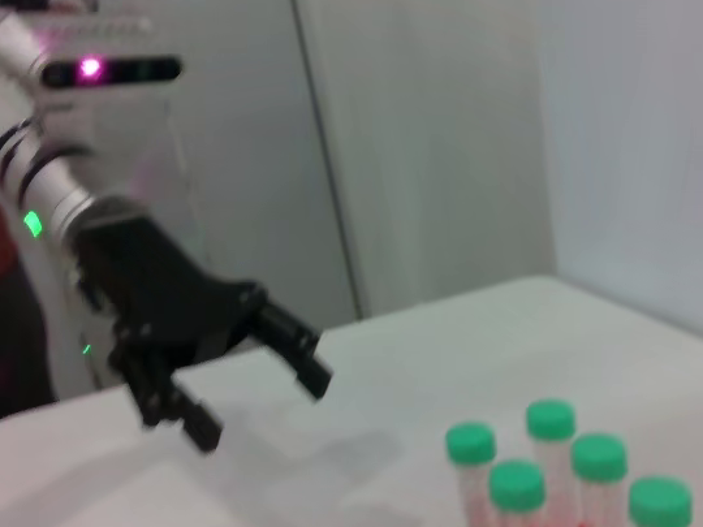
the point at 81,474 depth from viewpoint:
60.7cm.
measured distance the point at 52,457 to the point at 211,9:
154.7cm.
more distant of the point at 52,457 / the point at 211,9:
The point at 211,9.
